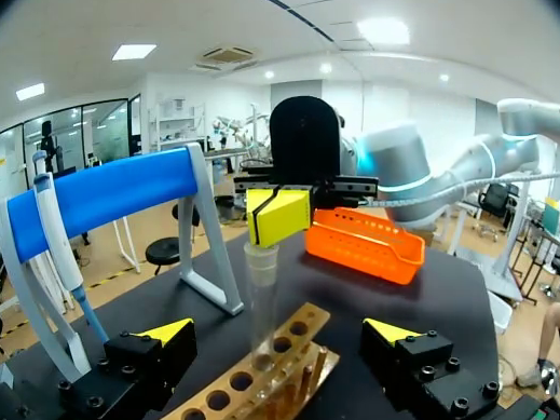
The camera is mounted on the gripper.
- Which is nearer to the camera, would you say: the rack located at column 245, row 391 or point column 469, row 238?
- The rack located at column 245, row 391.
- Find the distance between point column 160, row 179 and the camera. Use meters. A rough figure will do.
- Roughly 0.26m.
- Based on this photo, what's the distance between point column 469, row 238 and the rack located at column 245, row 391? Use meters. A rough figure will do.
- Roughly 3.67m.
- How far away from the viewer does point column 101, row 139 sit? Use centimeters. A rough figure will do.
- Roughly 410cm.
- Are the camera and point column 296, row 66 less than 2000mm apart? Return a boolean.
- False
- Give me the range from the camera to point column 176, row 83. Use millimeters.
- Roughly 4060mm.
